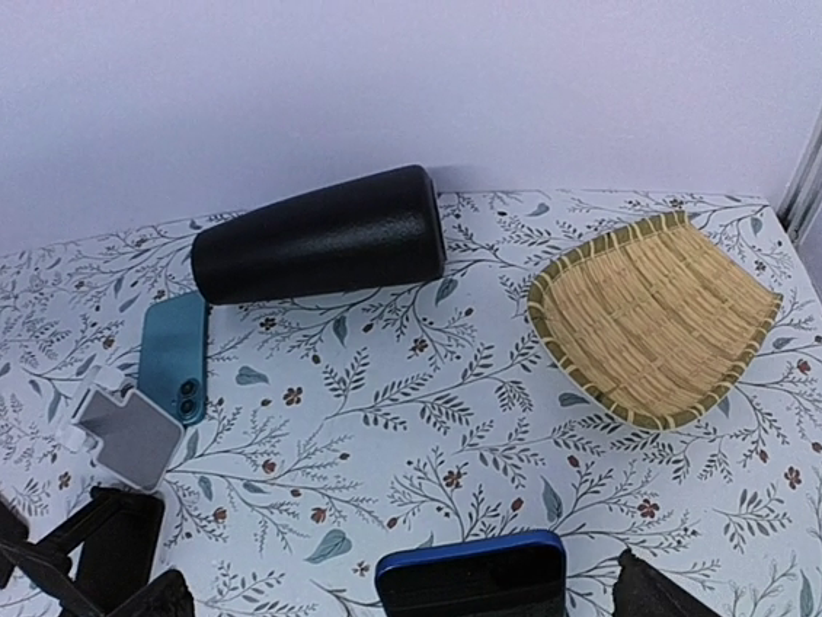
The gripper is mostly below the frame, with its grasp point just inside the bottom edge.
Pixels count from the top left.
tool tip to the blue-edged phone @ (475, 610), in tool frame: 29 mm right; 77 mm down; 49 mm forward.
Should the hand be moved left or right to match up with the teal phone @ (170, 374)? Left.
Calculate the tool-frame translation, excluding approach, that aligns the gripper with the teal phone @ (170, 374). 200 mm left; 109 mm down.
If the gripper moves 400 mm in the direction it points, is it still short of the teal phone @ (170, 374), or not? No.
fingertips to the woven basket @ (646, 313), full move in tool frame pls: 203 mm right; 46 mm down; 284 mm forward.
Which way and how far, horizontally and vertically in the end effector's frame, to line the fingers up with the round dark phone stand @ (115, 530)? 224 mm left; 185 mm down.
